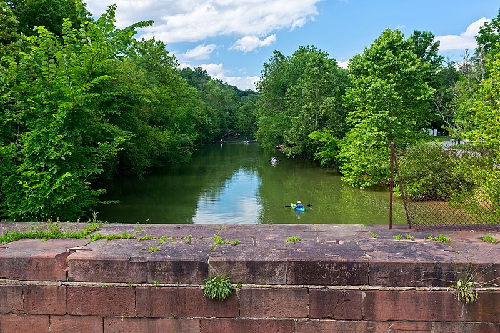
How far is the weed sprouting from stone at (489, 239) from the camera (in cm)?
459.4
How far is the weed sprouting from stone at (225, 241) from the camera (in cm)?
466.4
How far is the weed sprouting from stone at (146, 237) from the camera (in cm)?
491.0
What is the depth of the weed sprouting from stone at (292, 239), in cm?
471.1
